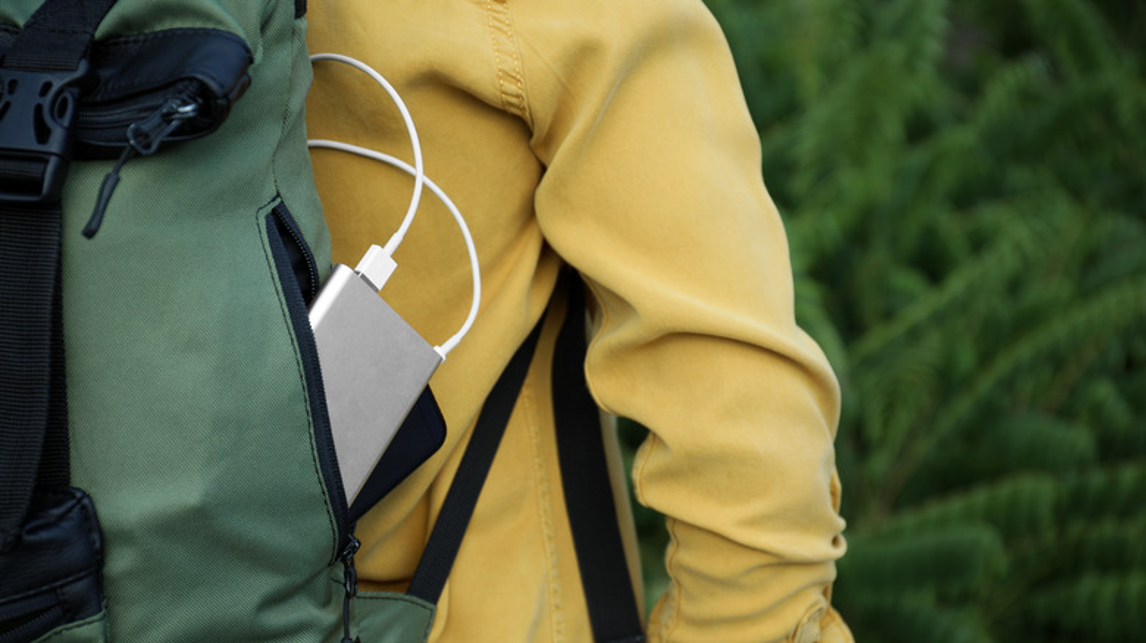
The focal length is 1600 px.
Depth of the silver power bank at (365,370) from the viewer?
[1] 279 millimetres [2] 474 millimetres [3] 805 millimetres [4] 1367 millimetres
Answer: 3
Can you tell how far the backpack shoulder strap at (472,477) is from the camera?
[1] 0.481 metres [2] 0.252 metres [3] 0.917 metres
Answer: 3
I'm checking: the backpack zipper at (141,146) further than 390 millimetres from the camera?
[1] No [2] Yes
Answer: 2
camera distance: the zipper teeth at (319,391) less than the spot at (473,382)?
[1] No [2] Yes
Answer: 2
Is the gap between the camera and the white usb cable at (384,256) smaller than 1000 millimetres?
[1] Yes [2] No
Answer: 1
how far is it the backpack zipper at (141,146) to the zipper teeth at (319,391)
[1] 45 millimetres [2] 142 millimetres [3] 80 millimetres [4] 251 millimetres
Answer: 2
